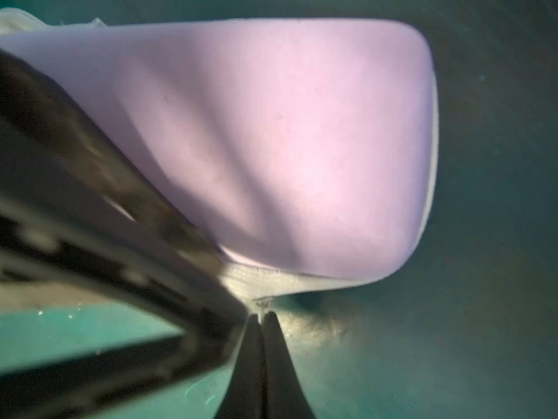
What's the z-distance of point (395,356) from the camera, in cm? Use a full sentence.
Along the camera's viewing axis, point (395,356) is 11.6 cm out.
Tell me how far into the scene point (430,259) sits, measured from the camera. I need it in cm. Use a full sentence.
Judging by eye, point (430,259) is 10.9 cm from the camera.
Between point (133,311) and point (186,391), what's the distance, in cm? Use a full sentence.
Taking depth into account, point (133,311) and point (186,391) are 5.3 cm apart.
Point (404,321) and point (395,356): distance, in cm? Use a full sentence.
The straight-line distance between point (404,321) and point (395,356) is 1.7 cm.
